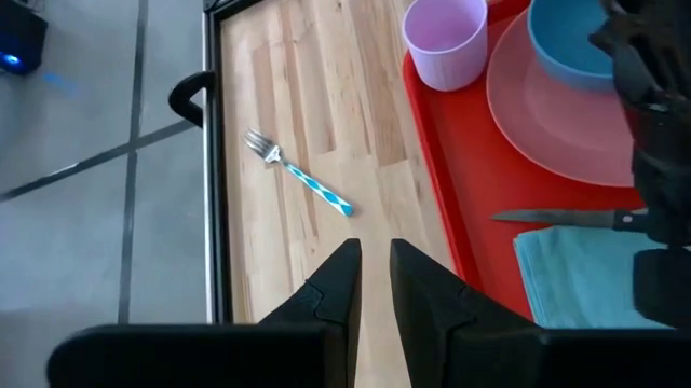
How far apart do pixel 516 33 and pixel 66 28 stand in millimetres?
3541

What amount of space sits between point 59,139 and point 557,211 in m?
2.968

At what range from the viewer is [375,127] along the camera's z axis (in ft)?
1.541

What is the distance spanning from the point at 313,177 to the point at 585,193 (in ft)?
1.045

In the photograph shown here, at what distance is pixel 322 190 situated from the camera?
18.16 inches

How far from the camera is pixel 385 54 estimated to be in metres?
0.496

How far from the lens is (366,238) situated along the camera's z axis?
0.431 meters

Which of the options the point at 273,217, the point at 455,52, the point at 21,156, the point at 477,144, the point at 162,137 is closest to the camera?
the point at 455,52

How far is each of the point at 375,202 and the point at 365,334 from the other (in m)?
0.157

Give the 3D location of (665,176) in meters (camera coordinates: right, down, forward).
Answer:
(0.181, -0.012, 0.197)

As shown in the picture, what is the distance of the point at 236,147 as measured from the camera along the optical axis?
1.805ft

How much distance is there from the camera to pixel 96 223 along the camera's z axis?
6.443ft

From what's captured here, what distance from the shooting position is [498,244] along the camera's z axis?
372 millimetres

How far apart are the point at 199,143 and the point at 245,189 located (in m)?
1.462

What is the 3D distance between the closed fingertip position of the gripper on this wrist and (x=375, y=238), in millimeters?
320

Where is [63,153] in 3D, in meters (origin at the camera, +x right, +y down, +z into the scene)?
(-1.881, -0.287, 2.283)

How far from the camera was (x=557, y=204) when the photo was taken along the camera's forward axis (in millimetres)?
360

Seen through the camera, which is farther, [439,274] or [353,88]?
[353,88]

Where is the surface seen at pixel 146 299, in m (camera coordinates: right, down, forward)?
(-0.970, 0.493, 1.668)

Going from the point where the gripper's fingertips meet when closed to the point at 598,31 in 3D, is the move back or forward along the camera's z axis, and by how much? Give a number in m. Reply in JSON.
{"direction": "forward", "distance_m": 0.068}

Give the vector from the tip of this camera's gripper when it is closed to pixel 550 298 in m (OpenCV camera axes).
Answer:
(0.183, 0.078, 0.222)

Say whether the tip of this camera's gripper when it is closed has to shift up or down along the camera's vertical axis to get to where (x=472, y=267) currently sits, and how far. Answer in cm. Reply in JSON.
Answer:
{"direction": "down", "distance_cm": 5.6}

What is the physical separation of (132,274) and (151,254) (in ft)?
0.490

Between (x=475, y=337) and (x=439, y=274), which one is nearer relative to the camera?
(x=475, y=337)

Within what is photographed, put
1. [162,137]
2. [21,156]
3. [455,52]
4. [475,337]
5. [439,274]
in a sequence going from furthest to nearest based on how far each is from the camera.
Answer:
[21,156]
[162,137]
[455,52]
[439,274]
[475,337]

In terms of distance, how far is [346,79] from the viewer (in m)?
0.510
